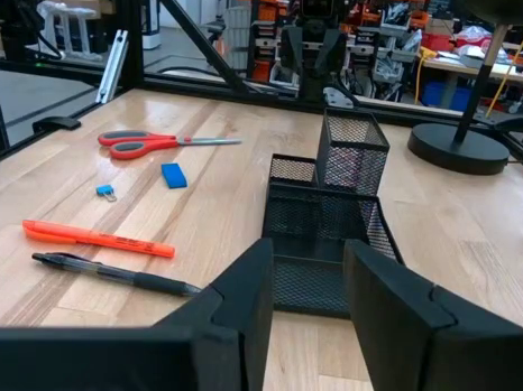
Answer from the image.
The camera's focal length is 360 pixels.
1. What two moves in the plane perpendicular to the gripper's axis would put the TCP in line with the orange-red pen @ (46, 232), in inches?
The in-plane displacement from the gripper axis to the orange-red pen @ (46, 232) amounts to 8 in left and 3 in down.
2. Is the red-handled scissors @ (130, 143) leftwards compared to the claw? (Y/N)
Y
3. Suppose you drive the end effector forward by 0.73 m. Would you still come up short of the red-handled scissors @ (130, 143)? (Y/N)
N
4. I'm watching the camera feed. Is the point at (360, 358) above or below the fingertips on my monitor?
The point at (360, 358) appears below the fingertips in the photo.
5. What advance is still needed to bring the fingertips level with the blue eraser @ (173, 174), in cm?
Only counting the approach direction, the blue eraser @ (173, 174) is forward of the fingertip plane by 30 cm.
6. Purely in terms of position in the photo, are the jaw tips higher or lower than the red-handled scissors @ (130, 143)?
In the photo, the jaw tips appear lower than the red-handled scissors @ (130, 143).
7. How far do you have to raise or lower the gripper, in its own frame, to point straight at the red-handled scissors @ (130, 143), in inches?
The up/down move of the end effector in its own frame that lines it up with the red-handled scissors @ (130, 143) is 2 in down.
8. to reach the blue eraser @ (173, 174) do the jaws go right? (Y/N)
N
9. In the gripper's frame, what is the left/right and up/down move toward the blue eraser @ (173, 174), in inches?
To line the gripper up with the blue eraser @ (173, 174) in its own frame, it should move 5 in left and 3 in down.
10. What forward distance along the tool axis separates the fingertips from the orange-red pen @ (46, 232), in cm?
Along where the gripper points, the separation between its tips and the orange-red pen @ (46, 232) is 18 cm.
